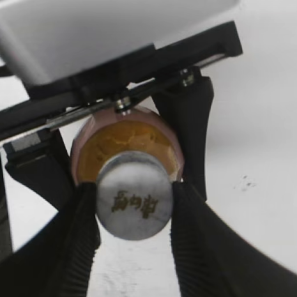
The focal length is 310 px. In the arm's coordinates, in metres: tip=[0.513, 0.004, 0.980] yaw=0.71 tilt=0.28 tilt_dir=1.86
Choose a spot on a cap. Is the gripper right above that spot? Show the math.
Cap: at (135, 203)
Going straight down, the gripper lands at: (135, 207)
Offset right in the image: about -0.001 m
Offset up in the image: about 0.006 m
Image right, in the arm's axes = (cos(yaw), sin(yaw)) = (cos(0.71), sin(0.71)) = (0.758, 0.652)
Image up, in the arm's axes = (-sin(yaw), cos(yaw)) = (-0.652, 0.758)
Move = offset right * image right + offset up * image up = -0.001 * (0.758, 0.652) + 0.006 * (-0.652, 0.758) = (-0.005, 0.004) m
Target = tip + move = (0.513, 0.004) + (-0.005, 0.004) = (0.508, 0.008) m
Length of the move = sqrt((-0.005)^2 + 0.004^2) = 0.006 m
Lined up (within 0.02 m)? 0.006 < 0.02, so yes
